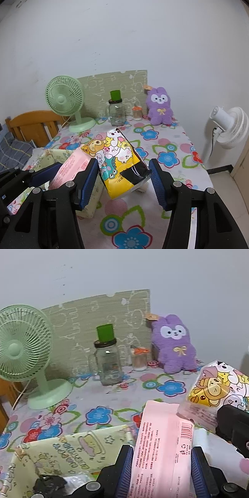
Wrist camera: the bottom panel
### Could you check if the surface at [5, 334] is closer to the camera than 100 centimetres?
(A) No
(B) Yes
(B) Yes

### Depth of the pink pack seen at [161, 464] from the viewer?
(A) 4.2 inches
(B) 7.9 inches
(A) 4.2 inches

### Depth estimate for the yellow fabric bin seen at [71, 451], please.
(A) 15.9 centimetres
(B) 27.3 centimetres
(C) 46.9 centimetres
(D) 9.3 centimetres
(B) 27.3 centimetres

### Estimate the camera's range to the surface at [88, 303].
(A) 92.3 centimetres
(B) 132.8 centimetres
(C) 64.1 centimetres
(C) 64.1 centimetres

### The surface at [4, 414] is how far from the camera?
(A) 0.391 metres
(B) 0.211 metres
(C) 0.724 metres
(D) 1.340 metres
(C) 0.724 metres

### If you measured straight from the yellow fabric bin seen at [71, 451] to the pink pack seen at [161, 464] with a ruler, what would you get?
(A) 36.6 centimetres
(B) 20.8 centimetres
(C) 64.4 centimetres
(B) 20.8 centimetres

